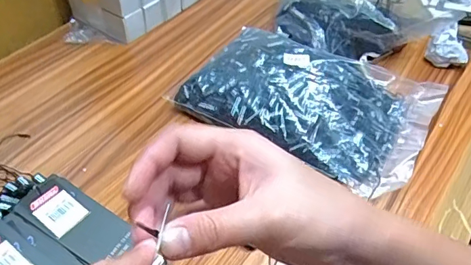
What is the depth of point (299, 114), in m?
0.499
